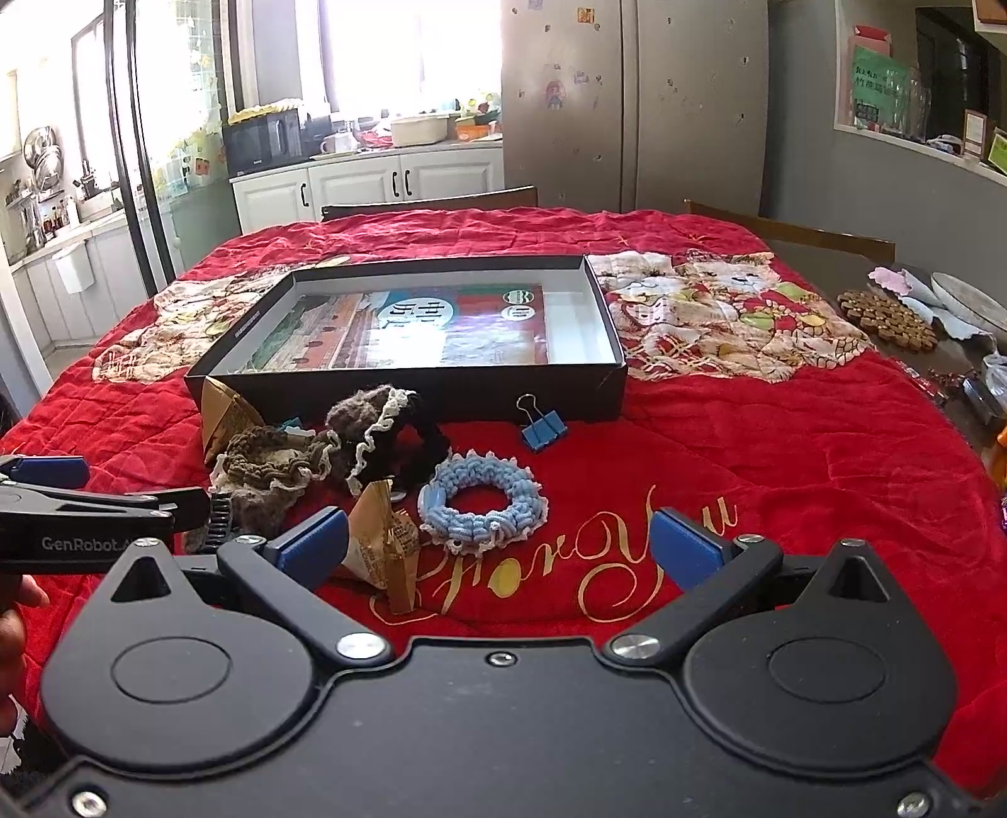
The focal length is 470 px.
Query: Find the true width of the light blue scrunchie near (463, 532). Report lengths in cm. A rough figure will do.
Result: 6 centimetres
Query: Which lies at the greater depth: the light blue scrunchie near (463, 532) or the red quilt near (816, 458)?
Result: The red quilt
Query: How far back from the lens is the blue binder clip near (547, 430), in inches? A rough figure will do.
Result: 11 inches
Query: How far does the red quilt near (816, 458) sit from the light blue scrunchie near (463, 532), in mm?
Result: 233 millimetres
